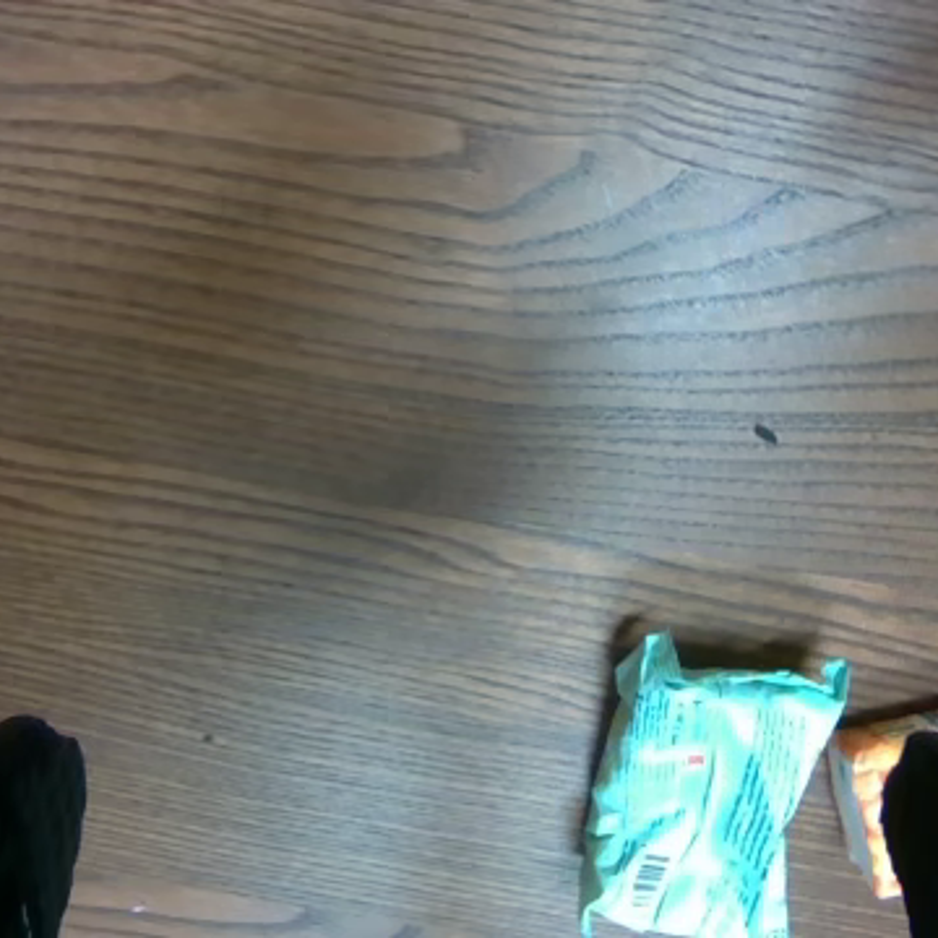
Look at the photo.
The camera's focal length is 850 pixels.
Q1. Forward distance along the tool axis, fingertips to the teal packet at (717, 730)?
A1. It's 13 cm.

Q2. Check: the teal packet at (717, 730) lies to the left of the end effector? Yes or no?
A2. no

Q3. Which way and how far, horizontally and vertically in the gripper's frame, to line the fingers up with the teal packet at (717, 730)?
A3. Move the gripper 8 cm to the right and 12 cm down.

